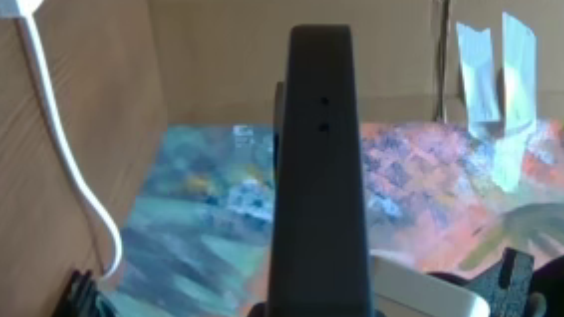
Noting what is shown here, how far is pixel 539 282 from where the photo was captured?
281 mm

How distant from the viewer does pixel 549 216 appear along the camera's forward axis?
1132 mm

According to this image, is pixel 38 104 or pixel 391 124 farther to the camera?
pixel 391 124

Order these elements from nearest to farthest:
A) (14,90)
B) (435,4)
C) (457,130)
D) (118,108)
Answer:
(14,90)
(118,108)
(435,4)
(457,130)

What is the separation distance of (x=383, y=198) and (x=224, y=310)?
1.343ft

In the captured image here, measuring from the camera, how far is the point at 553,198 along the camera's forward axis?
1110mm

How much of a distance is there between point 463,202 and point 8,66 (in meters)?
0.81

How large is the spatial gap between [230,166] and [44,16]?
537 millimetres

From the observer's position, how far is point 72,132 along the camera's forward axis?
703mm

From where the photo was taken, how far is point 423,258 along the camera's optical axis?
1212 millimetres

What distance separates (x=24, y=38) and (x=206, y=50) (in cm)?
41.8

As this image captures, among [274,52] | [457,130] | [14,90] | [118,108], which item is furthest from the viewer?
[457,130]

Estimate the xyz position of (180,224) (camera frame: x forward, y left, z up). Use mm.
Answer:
(1205, 182, -117)

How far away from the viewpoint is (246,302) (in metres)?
1.30

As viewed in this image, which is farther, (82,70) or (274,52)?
(274,52)

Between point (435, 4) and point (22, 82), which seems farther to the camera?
point (435, 4)

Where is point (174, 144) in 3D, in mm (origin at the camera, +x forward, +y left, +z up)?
(1110, 179, 25)

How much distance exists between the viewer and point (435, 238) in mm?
1182

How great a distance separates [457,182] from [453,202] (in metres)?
0.04

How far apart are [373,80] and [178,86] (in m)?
0.31

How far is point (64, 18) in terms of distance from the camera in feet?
2.23

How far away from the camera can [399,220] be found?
3.827ft

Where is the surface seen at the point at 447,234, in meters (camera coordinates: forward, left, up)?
(1.176, -0.303, -0.137)
